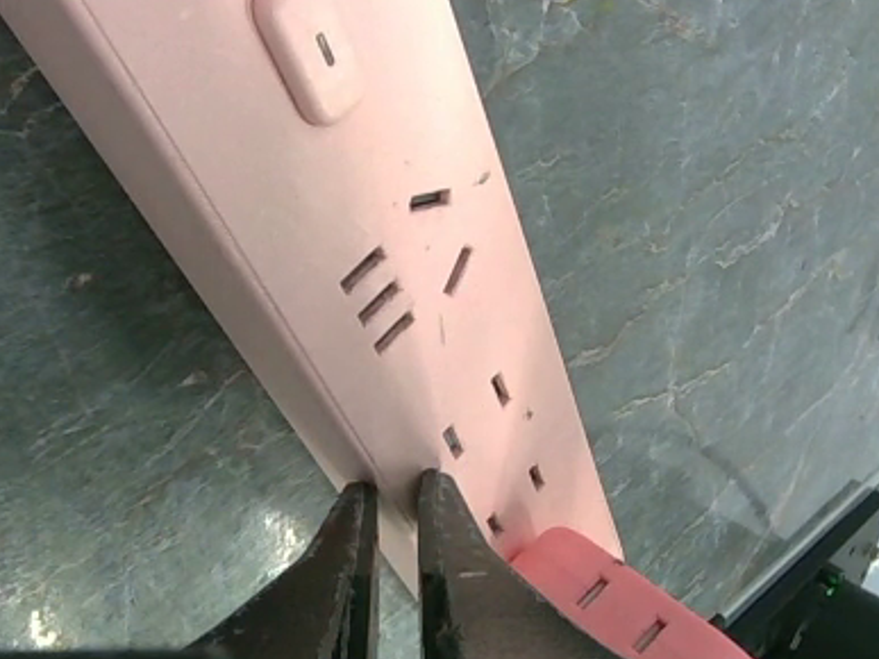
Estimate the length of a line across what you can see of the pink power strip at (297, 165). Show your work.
Actual span ≈ 4.6 cm
Endpoints: (173, 253), (463, 49)
Span in pixels = √((463 − 173)² + (253 − 49)²) = 355 px
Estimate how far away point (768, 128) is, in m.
0.246
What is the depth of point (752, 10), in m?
0.216
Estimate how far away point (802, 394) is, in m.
0.350
